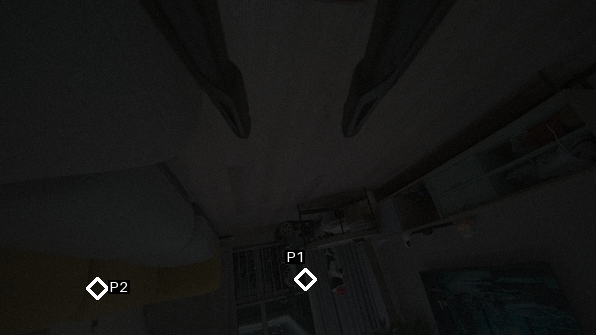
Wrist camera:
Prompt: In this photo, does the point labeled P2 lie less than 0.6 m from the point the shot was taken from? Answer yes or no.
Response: No

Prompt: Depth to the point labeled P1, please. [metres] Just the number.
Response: 3.56

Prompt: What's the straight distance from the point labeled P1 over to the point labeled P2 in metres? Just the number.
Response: 2.72

